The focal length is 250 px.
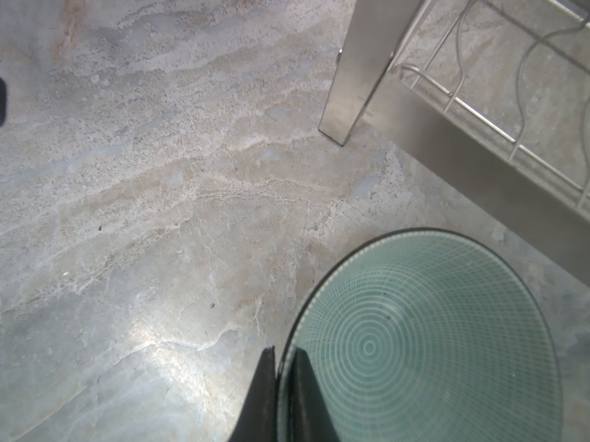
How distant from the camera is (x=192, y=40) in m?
0.169

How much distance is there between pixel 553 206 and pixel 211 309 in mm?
162

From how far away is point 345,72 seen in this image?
0.111 metres

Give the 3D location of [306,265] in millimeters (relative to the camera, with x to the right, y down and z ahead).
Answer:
(6, 26, 152)

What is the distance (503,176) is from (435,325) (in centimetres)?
6.6

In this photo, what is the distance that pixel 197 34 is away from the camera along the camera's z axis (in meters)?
0.170

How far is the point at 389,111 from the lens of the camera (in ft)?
0.355

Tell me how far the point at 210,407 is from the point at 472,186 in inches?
6.72

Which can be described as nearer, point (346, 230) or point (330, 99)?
point (330, 99)

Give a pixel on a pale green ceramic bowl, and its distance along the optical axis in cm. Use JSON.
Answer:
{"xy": [428, 336], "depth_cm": 12.0}

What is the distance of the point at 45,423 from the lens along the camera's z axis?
0.131m

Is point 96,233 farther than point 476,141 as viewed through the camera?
Yes

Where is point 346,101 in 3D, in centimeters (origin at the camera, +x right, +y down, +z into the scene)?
(2.5, -5.6, 12.5)

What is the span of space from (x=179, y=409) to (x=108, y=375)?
4.5 cm

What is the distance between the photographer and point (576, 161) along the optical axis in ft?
0.570

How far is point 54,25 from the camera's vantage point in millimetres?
164

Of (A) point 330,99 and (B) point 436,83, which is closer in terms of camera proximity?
(A) point 330,99

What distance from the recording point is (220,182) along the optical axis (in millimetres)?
156
